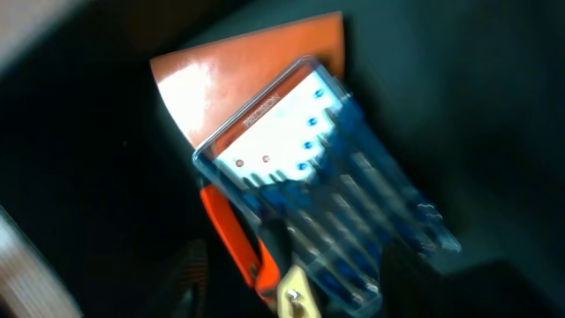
| the spot at pixel column 363, row 94 depth estimate | 6 in |
| the spot at pixel column 280, row 200 depth estimate | 6 in |
| the spot at pixel column 235, row 171 depth estimate | 6 in |
| the spot at pixel column 235, row 214 depth estimate | 7 in |
| the spot at pixel column 474, row 90 depth estimate | 6 in |
